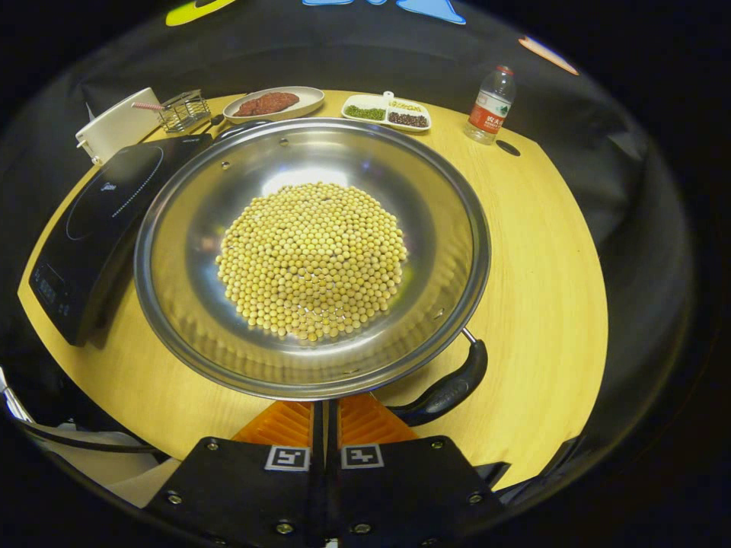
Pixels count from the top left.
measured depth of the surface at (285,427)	3 inches.
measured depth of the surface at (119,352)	6 inches.
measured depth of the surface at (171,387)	6 inches.
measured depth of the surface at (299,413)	4 inches.
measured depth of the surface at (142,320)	6 inches.
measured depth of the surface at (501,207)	12 inches.
